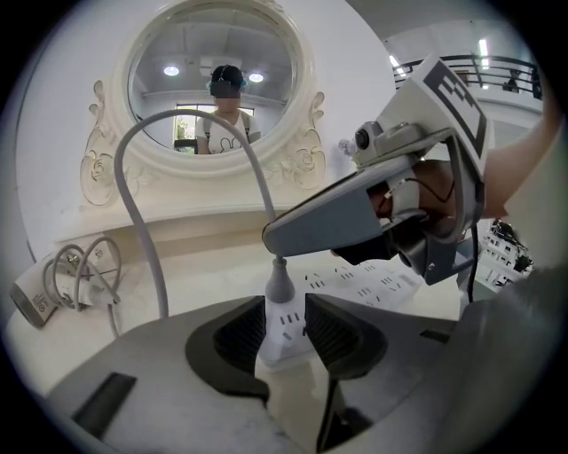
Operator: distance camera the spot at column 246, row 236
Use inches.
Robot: 12.3 in
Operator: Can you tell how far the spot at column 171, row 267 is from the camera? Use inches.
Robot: 7.2 in
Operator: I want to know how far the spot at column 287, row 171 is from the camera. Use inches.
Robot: 13.7 in
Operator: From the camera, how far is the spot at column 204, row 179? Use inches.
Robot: 10.3 in
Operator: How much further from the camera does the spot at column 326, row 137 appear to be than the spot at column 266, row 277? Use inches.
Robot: 7.4 in
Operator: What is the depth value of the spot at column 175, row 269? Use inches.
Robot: 7.1 in
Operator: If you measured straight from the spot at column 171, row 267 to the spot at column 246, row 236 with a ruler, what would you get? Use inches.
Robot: 6.7 in
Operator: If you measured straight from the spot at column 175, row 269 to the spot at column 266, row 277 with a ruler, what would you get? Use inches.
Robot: 6.1 in
